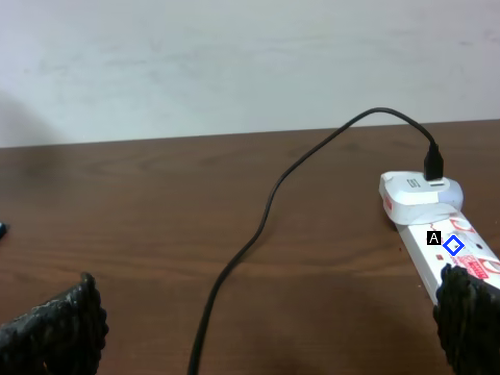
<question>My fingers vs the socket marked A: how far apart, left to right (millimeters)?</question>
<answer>Right: 167 mm.</answer>
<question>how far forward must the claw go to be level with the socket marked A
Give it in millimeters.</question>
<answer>177 mm.</answer>
